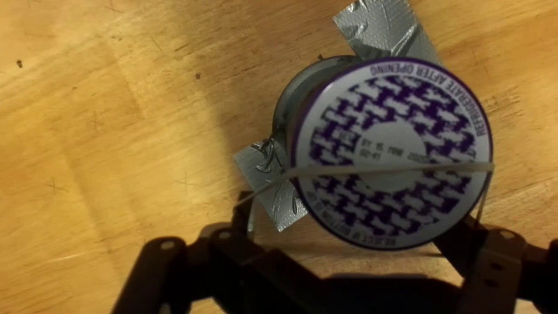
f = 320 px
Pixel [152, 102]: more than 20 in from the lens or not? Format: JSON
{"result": false}
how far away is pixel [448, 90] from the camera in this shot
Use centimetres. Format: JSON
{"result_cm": 10.5}
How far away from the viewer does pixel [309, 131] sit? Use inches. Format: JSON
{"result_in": 4.5}
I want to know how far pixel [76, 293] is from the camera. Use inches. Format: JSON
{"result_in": 10.9}
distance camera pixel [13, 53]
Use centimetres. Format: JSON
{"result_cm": 24.8}
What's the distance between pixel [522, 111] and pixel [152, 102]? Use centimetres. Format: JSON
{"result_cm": 26.7}
